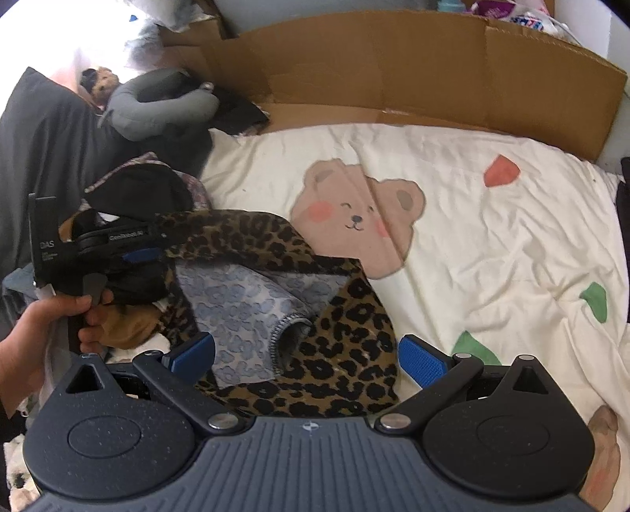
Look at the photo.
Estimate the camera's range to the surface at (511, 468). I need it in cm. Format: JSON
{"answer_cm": 3.4}

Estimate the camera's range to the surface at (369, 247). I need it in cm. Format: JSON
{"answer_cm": 38.4}

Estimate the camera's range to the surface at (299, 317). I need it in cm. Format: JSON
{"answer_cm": 29.2}

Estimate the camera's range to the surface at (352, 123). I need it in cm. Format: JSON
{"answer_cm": 51.9}

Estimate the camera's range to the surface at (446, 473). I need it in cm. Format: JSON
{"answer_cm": 3.7}

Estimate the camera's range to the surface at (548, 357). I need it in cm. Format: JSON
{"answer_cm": 23.6}

